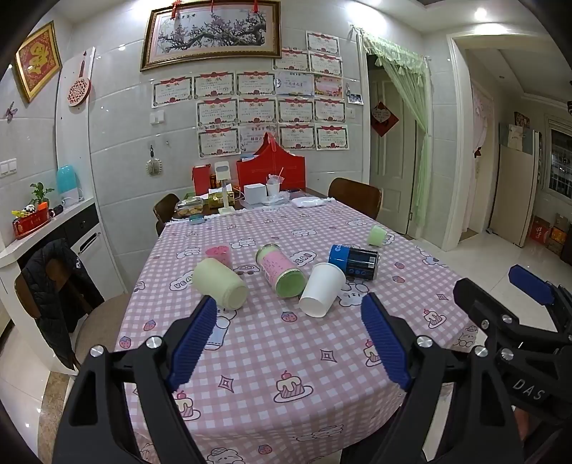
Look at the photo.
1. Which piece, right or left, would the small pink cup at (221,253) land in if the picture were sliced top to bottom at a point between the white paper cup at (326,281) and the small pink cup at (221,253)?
left
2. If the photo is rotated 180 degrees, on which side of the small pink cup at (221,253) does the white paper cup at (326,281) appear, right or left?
left
